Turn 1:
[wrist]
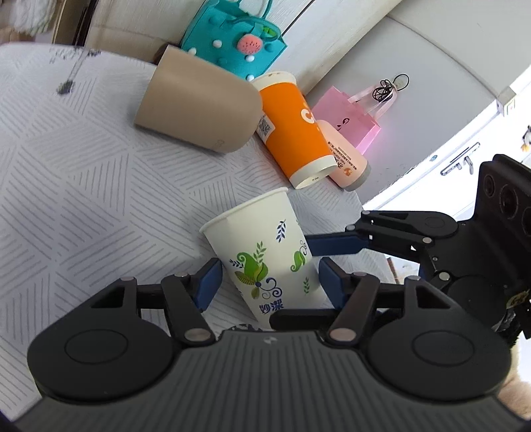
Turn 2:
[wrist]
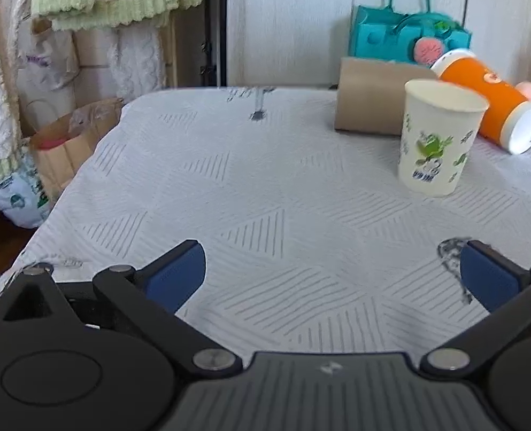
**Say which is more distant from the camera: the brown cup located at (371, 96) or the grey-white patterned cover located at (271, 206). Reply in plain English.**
It's the brown cup.

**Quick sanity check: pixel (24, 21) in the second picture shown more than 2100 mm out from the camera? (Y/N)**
N

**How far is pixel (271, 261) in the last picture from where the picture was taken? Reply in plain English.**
246 mm.

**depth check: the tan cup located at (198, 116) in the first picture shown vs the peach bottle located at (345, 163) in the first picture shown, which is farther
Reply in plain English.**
Probably the peach bottle.

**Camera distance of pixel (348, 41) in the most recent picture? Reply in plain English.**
Estimated at 1016 mm.

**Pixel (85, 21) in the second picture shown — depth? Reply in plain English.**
Approximately 644 mm.

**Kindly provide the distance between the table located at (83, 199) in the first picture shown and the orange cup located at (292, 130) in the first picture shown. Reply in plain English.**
Just about 218 mm.

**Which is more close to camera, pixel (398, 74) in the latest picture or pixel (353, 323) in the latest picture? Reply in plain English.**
Pixel (353, 323) in the latest picture is nearer.

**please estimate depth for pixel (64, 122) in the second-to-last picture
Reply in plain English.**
The camera is 143 mm from pixel (64, 122) in the second-to-last picture.

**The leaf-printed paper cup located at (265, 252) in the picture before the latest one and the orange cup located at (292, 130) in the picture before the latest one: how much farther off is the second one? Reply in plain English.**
The orange cup located at (292, 130) in the picture before the latest one is farther by 129 mm.

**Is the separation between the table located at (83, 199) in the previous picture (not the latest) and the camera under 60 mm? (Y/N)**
N

